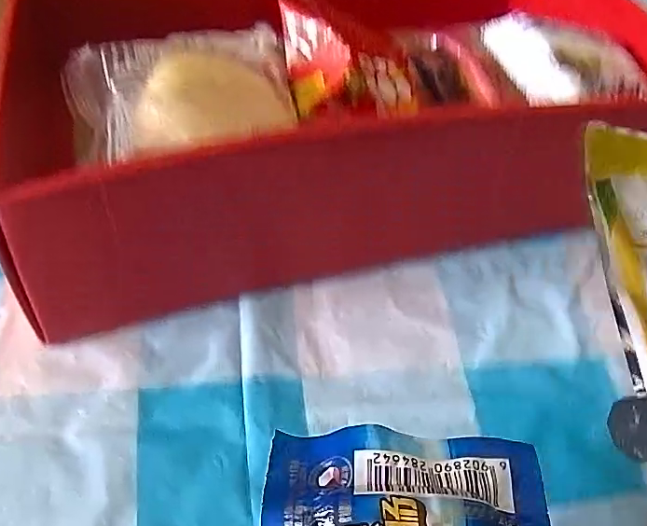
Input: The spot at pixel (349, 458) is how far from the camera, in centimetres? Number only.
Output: 15.2
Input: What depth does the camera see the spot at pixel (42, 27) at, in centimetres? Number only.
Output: 31.4
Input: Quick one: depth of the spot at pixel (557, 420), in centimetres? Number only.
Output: 21.9
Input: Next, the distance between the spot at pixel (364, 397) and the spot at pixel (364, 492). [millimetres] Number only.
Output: 76
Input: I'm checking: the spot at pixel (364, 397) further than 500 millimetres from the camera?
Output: No.
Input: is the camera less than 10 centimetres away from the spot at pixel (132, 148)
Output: No.
